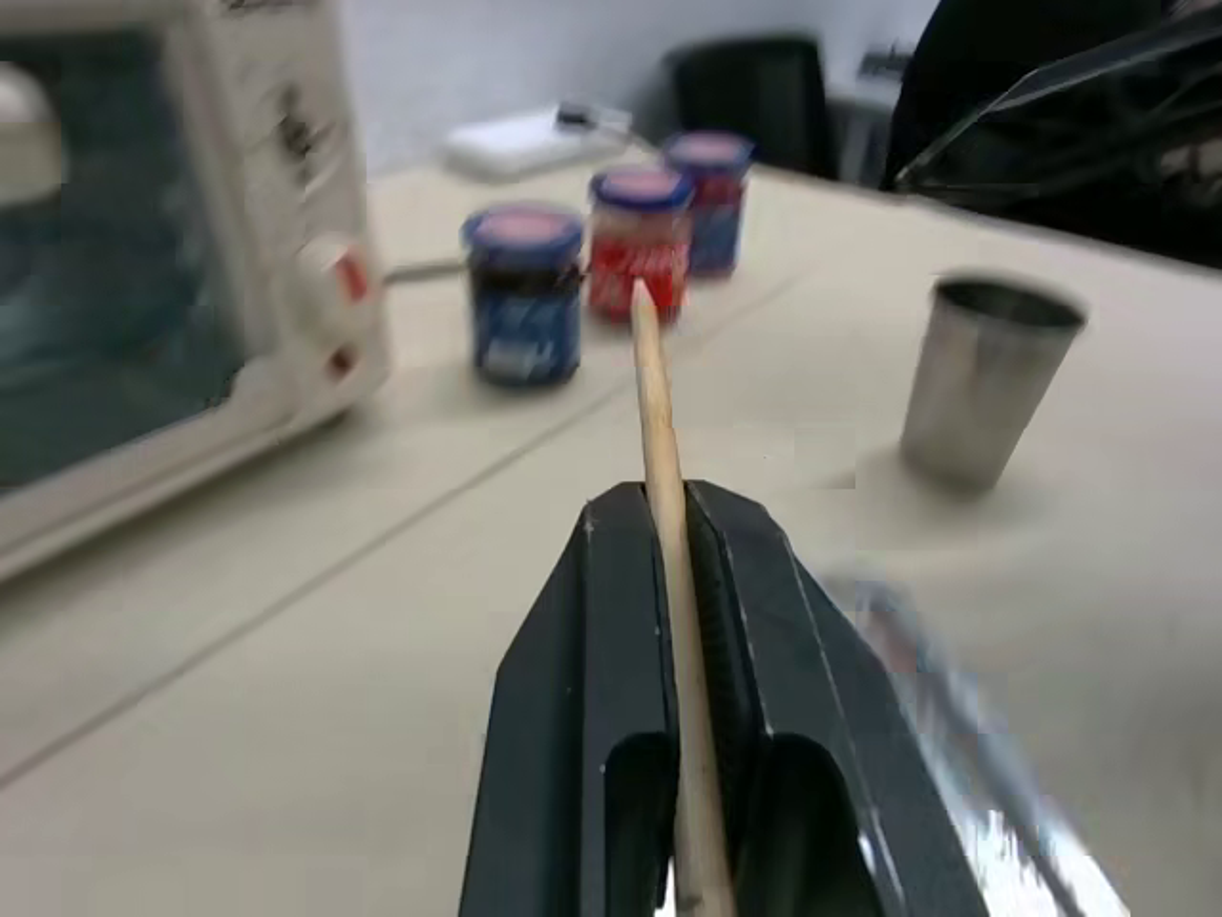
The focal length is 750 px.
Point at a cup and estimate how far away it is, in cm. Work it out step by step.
Position in the image: (986, 377)
Endpoints: (924, 475), (1020, 284)
Apparent span = sqrt((1020 - 924)^2 + (475 - 284)^2) = 214 px
Actual span: about 9.6 cm
Distance from the camera = focal length * actual span / apparent span = 750 * 9.6 / 214 = 33.6 cm
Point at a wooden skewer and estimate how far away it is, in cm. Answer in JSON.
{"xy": [653, 404], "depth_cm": 11.0}
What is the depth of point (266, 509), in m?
0.297
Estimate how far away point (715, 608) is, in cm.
7.2
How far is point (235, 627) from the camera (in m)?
0.248
